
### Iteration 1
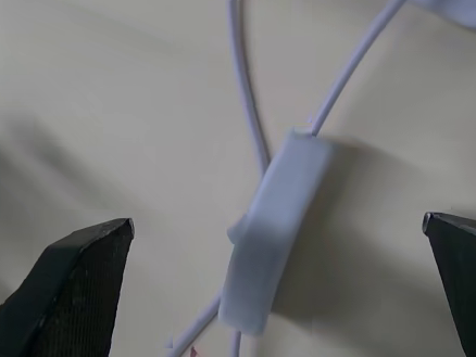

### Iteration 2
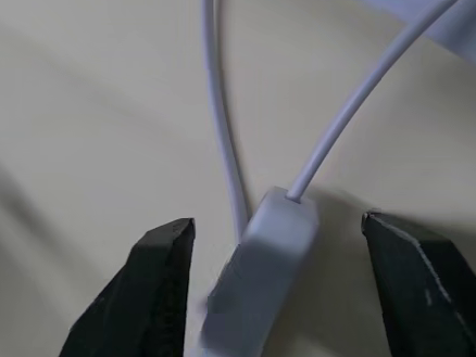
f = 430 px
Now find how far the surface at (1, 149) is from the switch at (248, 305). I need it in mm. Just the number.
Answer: 164
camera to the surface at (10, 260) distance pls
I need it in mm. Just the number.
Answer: 191
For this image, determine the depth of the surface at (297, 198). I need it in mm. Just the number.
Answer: 100
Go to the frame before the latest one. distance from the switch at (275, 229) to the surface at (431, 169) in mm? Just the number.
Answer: 45
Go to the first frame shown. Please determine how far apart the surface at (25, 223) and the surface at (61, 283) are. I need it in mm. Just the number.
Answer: 175
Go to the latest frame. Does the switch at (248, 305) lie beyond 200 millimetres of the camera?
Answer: No.
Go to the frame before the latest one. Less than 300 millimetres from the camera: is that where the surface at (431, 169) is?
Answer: Yes.
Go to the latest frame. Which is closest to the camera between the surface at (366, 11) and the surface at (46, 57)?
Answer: surface at (366, 11)
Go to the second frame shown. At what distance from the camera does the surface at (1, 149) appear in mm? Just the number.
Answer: 203
